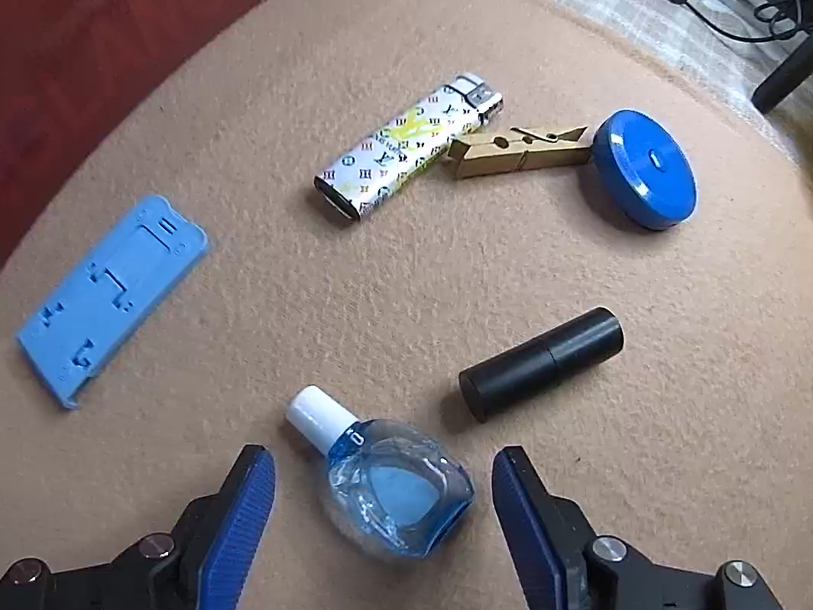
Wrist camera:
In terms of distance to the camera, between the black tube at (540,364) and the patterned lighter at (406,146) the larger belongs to the patterned lighter.
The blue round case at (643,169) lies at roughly 14.8 centimeters from the camera.
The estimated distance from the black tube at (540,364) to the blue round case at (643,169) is 8.9 centimeters.
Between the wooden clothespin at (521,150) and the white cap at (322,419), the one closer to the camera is the white cap.
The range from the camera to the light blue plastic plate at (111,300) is 14.2 centimeters.
